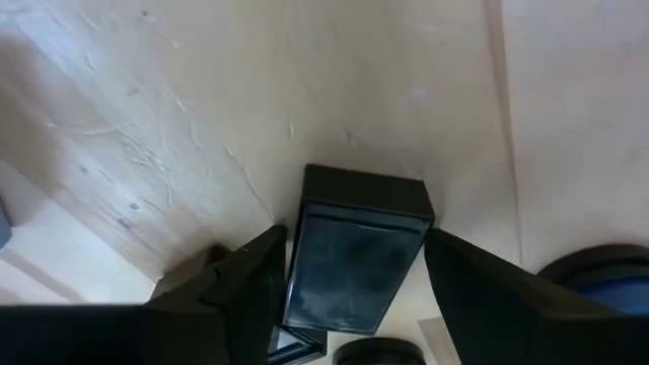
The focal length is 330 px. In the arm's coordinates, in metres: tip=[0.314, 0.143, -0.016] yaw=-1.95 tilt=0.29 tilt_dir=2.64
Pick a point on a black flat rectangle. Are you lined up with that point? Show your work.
Black flat rectangle: at (354, 258)
Going straight down, the gripper lands at: (357, 241)
Error right in the picture: about -0.003 m
Error up in the picture: about 0.010 m, after correcting for the viewing angle (in raw pixels, the point is below the landing spot)
Picture right, in the arm's axes = (cos(yaw), sin(yaw)) = (cos(-1.95), sin(-1.95)) = (-0.370, -0.929)
Picture up, in the arm's axes = (-sin(yaw), cos(yaw)) = (0.929, -0.370)
Move = error right * picture right + error up * picture up = -0.003 * (-0.370, -0.929) + 0.010 * (0.929, -0.370) = (0.010, -0.001) m
Target = tip + move = (0.314, 0.143) + (0.010, -0.001) = (0.324, 0.142) m
Distance to move = sqrt(0.010^2 + (-0.001)^2) = 0.010 m
Lined up (within 0.02 m)? 0.010 < 0.02, so yes
